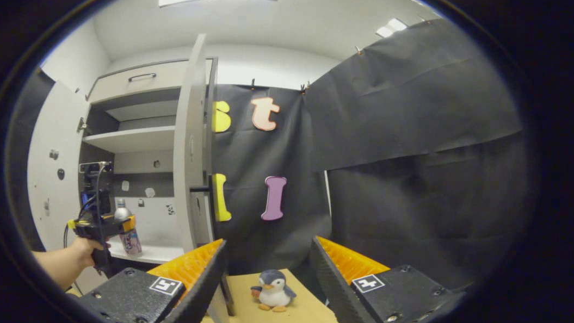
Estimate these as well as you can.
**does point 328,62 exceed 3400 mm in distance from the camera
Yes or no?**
no

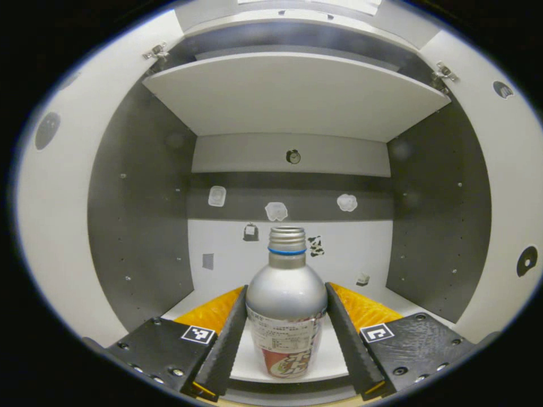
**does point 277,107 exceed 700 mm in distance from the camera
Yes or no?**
no

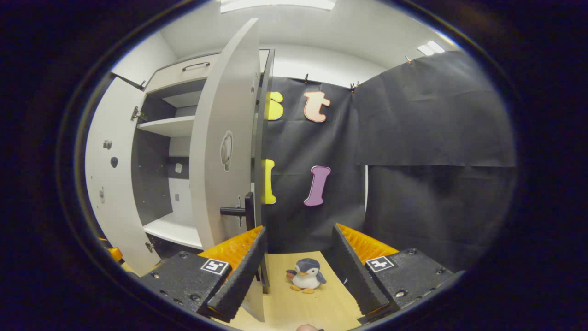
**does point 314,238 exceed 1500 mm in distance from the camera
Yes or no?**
no

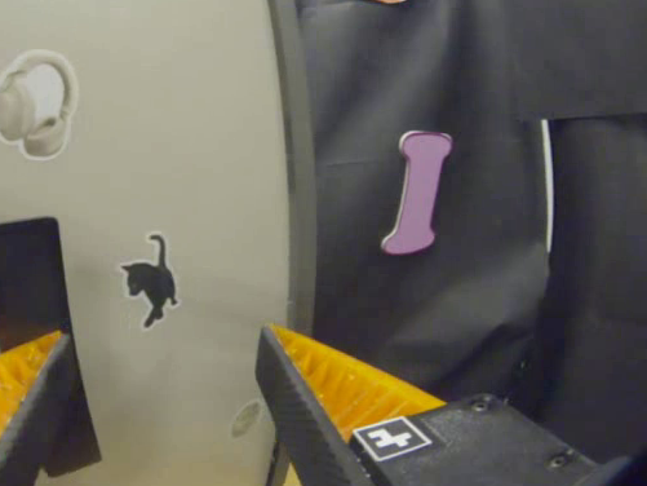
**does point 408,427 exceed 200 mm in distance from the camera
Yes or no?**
no

